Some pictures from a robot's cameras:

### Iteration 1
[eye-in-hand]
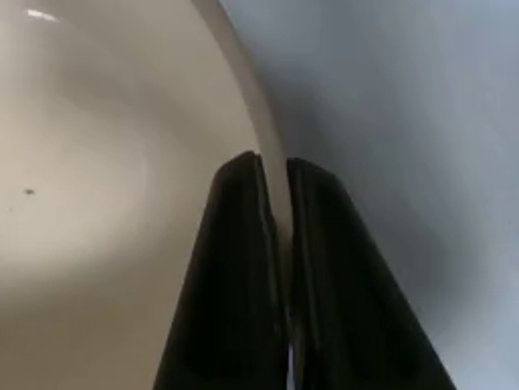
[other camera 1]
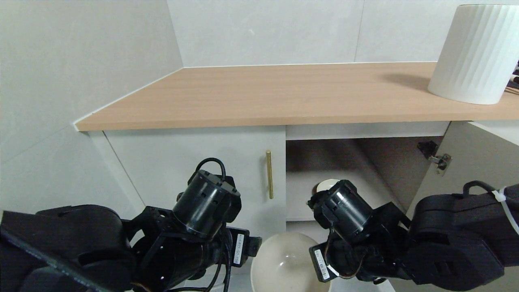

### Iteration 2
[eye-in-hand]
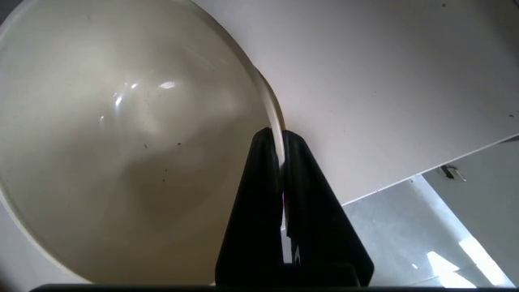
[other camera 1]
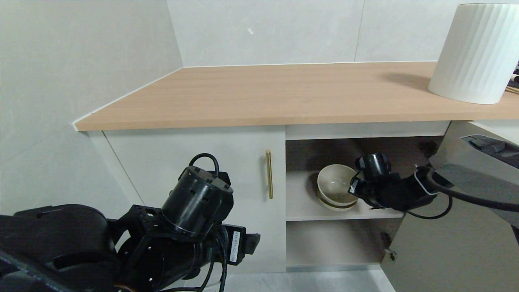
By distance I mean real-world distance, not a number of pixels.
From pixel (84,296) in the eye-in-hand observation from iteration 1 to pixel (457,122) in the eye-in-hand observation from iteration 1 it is 21.4 in.
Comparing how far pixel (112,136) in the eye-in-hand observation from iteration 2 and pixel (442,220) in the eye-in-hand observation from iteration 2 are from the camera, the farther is pixel (442,220) in the eye-in-hand observation from iteration 2.
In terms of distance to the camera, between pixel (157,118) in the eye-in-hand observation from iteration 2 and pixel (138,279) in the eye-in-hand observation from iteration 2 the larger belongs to pixel (157,118) in the eye-in-hand observation from iteration 2.
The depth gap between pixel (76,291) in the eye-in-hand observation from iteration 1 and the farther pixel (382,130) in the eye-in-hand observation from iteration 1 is 18.8 in.
